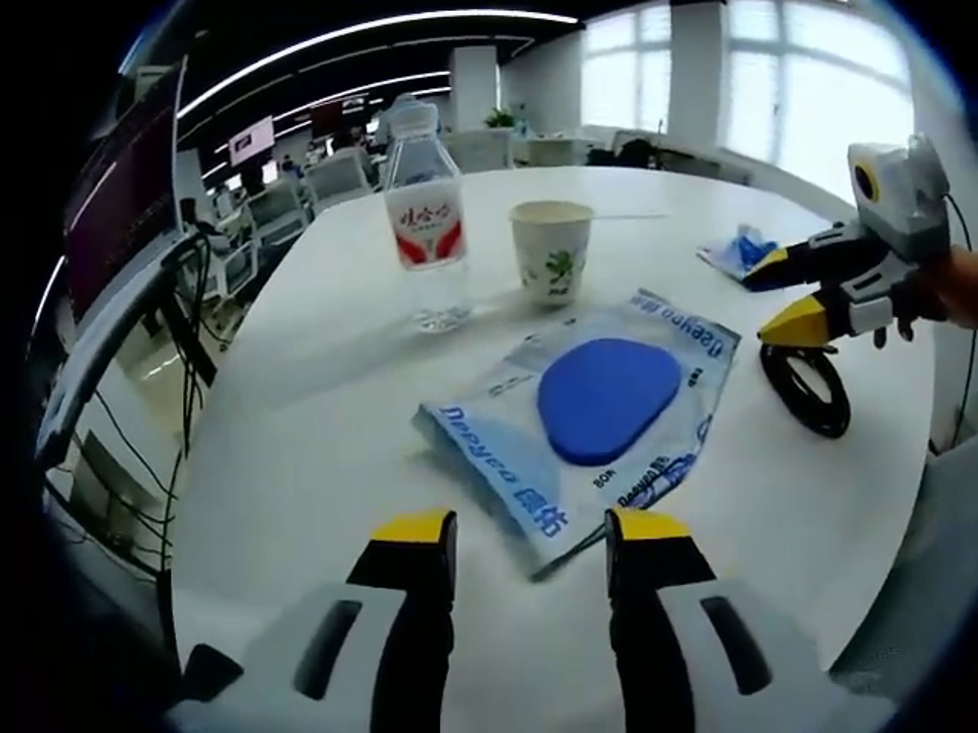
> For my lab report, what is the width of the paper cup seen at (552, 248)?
About 0.057 m.
